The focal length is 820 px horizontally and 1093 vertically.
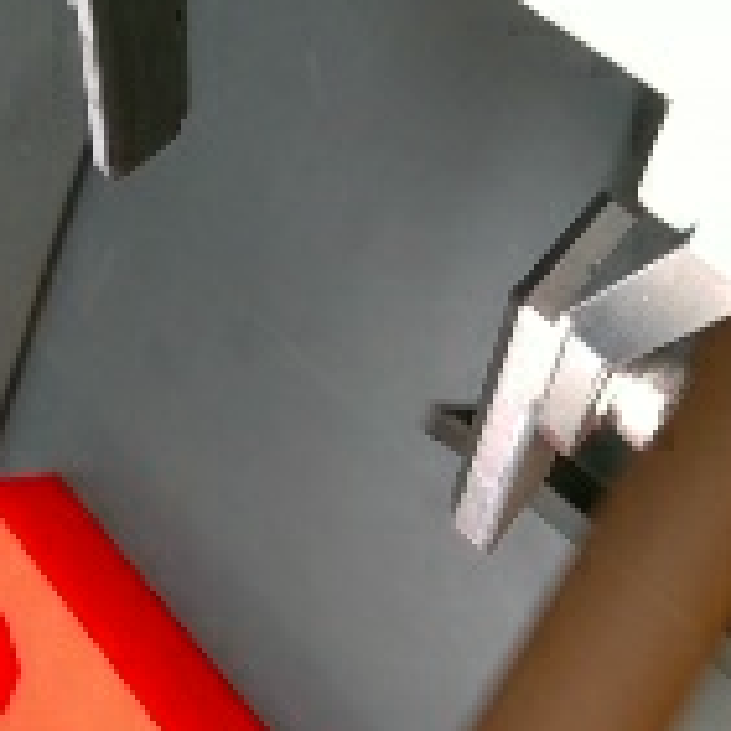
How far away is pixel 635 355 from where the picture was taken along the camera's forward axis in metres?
0.108

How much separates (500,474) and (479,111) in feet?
0.612

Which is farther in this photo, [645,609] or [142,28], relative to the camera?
[645,609]

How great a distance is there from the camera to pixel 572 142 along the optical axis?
0.926 feet

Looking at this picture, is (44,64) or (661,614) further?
(44,64)

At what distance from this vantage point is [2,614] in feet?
1.115

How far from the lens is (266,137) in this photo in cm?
33.0

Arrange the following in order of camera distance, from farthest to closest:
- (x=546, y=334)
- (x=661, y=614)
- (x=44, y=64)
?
(x=44, y=64)
(x=661, y=614)
(x=546, y=334)

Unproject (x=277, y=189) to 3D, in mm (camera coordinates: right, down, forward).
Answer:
(-36, -52, 328)

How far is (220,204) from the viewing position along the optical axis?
0.339 metres

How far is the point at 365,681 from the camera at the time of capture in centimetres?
30.6

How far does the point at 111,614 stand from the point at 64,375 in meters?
0.100

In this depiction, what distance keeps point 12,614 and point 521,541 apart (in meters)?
0.203

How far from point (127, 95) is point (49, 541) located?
232 mm

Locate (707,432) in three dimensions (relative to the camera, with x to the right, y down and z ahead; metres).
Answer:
(0.079, 0.012, 0.203)

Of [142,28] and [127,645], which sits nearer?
[142,28]

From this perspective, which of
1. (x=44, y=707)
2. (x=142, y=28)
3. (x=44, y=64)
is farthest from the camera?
(x=44, y=64)

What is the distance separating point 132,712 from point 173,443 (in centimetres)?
9.2

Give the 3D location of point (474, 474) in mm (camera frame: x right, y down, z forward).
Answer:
(17, 13, 131)

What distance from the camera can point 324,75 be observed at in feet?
1.053

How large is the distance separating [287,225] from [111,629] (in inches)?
5.52

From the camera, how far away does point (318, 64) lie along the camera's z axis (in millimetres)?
322

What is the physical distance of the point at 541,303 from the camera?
0.112 m
